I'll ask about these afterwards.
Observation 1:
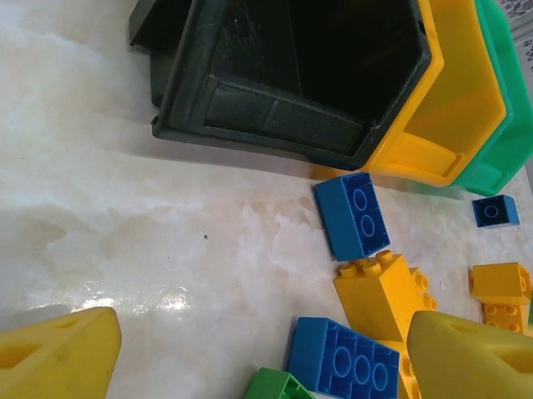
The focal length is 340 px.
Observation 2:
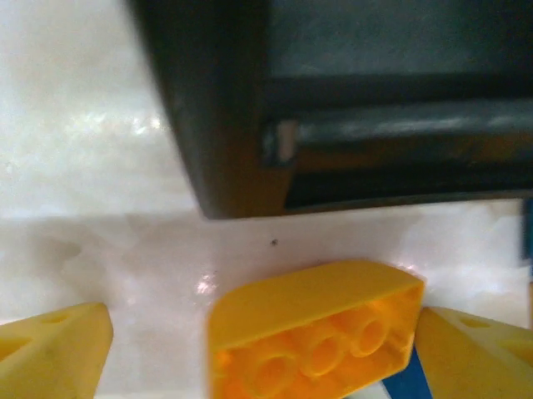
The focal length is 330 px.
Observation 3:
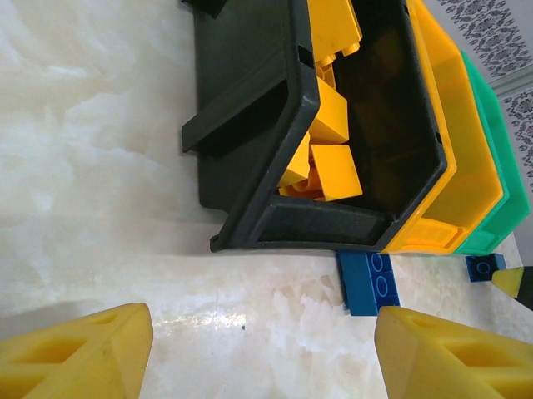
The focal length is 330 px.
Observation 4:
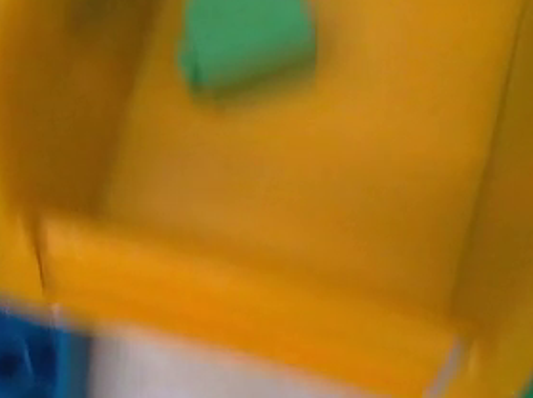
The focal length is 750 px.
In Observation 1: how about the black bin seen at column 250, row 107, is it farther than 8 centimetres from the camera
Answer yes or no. Yes
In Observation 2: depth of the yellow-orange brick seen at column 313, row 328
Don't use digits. Eight centimetres
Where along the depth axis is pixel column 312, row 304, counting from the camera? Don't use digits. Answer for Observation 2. Eight centimetres
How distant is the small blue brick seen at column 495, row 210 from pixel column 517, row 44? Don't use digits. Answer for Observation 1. Fifty-five centimetres
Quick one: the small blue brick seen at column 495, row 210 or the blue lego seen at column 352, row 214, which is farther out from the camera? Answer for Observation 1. The small blue brick
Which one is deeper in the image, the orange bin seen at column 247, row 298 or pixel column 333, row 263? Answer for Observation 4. Pixel column 333, row 263
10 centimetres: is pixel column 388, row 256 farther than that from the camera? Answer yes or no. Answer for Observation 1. Yes
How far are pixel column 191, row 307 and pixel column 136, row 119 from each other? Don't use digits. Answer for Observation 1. Eight centimetres
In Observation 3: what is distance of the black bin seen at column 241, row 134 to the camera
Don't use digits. Thirteen centimetres
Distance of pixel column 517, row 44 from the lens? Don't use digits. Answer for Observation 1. Seventy-one centimetres
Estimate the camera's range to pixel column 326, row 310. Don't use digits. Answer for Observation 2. Eight centimetres
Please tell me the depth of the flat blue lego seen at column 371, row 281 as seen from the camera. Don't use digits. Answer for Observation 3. Twenty centimetres
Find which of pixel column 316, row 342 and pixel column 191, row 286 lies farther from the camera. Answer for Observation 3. Pixel column 316, row 342
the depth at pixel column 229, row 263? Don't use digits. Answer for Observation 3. Sixteen centimetres
